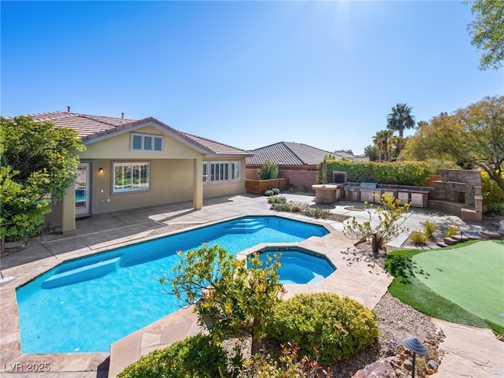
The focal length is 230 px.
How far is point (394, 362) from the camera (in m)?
3.936
